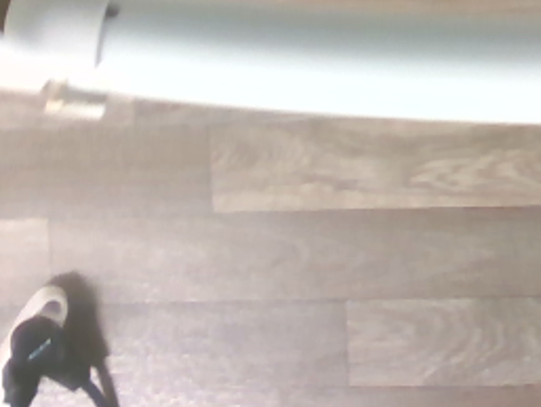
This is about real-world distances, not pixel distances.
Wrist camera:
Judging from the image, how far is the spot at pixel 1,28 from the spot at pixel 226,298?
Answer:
approximately 0.701 metres
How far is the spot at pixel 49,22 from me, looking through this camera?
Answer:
approximately 0.285 metres
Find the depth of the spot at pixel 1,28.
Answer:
approximately 0.282 metres
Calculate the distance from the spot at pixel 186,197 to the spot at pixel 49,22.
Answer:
approximately 0.681 metres
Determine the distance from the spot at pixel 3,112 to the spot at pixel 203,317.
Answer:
approximately 0.214 metres
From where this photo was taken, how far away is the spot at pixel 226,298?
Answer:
approximately 0.974 metres
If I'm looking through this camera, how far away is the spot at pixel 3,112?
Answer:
approximately 0.977 metres
